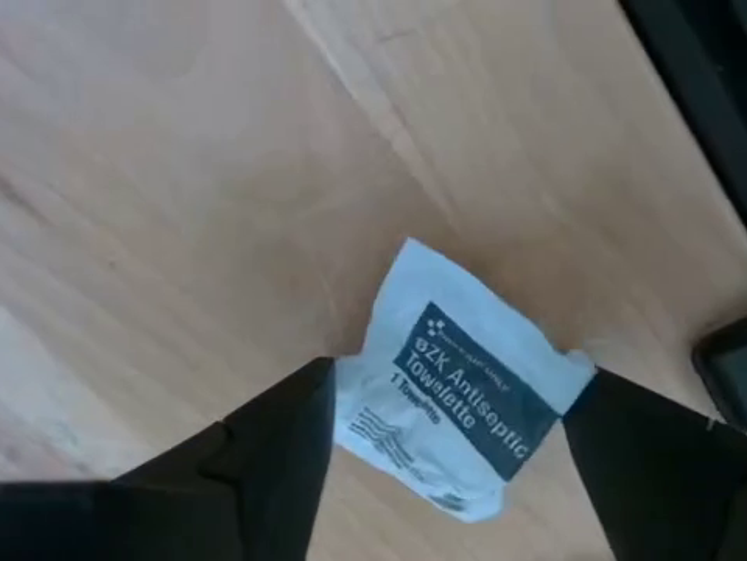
(1) Give me the width of the small white packet, please. Answer in cm.
Solution: The small white packet: about 3.8 cm.
(2) What is the distance between the camera and the small white packet (cm)?
Solution: It's 9.5 cm away.
